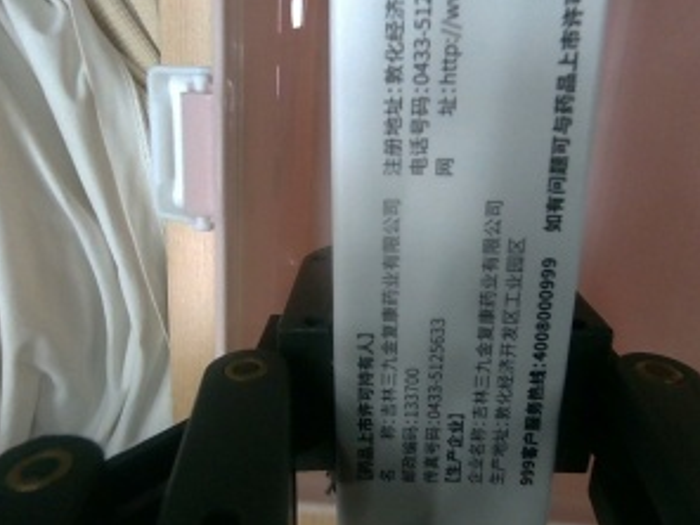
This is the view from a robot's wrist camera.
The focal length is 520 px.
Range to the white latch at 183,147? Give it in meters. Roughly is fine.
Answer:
About 0.14 m from the camera.
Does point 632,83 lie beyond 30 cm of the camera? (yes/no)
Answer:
no
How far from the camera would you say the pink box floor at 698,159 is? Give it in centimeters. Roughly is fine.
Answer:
I'd say 24 cm.
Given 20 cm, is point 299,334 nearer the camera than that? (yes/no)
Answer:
yes
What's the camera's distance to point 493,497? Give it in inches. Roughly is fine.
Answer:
It's roughly 3 in from the lens.
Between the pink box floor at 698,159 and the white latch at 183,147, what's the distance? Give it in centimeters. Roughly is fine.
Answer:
It's about 24 cm.
